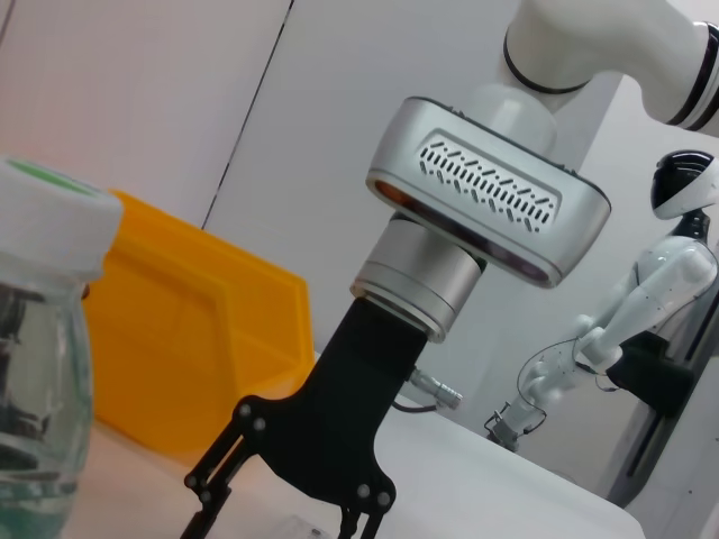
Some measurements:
- Is the bottle @ (39, 372) nearer to the point the photo was taken from than the spot at pixel (584, 272)?
(A) No (B) Yes
- (B)
- What's the z-distance of the spot at pixel (111, 134) from the camera?
(A) 1.37 m (B) 0.63 m
- (B)
- Tell me whether the spot at pixel (494, 381) is closer to the camera than the spot at pixel (327, 188).
(A) Yes (B) No
- (B)
